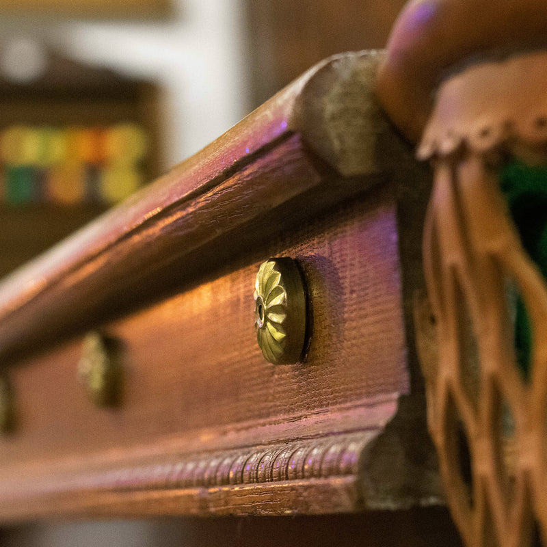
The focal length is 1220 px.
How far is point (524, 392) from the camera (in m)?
0.231
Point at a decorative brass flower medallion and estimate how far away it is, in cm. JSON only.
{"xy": [279, 311], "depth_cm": 29.2}
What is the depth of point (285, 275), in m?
0.294
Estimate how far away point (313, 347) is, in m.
0.294
